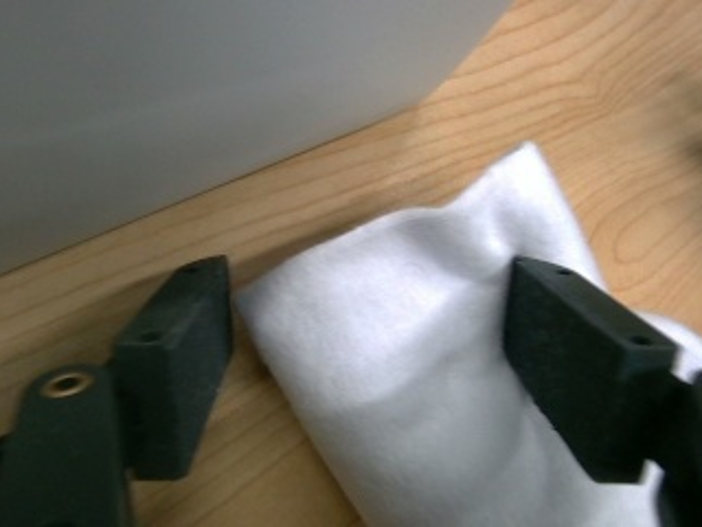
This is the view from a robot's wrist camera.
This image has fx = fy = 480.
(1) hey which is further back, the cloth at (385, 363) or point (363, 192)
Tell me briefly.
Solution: Comparing the cloth at (385, 363) with point (363, 192), the object at greater depth is point (363, 192).
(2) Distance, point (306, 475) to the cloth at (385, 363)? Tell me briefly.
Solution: The estimated distance from the cloth at (385, 363) to point (306, 475) is 6.2 centimetres.
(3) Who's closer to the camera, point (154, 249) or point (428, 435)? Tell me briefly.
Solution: Between point (154, 249) and point (428, 435), the one more in the foreground is point (428, 435).
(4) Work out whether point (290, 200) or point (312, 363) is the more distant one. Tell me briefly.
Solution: For point (290, 200) versus point (312, 363), the deeper object is point (290, 200).
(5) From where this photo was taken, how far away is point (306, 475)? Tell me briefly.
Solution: The camera is separated from point (306, 475) by 13.5 centimetres.
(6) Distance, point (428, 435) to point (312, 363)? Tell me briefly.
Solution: A string stretched from point (428, 435) to point (312, 363) would measure 2.7 centimetres.
